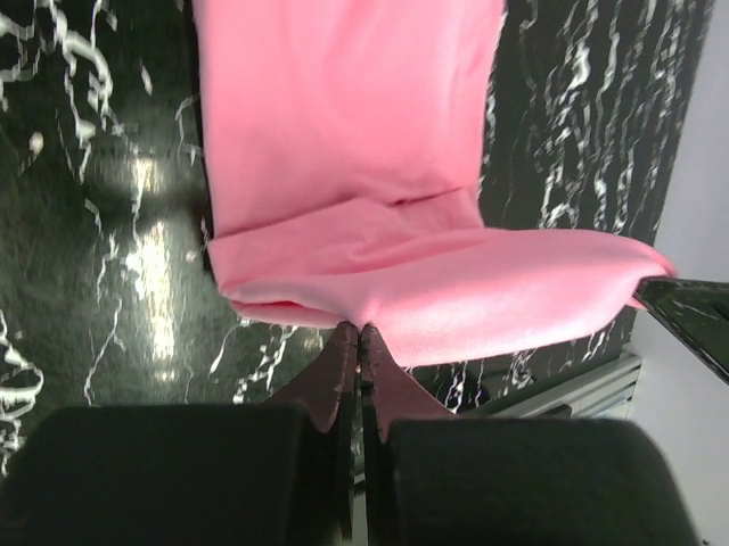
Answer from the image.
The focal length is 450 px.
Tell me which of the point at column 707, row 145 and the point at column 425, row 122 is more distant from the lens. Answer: point at column 707, row 145
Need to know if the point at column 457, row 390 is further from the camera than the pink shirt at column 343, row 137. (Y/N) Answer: Y
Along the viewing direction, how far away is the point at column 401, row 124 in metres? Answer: 0.305
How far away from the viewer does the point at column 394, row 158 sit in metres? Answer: 0.310
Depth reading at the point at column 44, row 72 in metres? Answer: 0.200
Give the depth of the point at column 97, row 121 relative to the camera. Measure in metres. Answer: 0.216
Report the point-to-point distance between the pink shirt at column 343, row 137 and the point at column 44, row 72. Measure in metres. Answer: 0.156
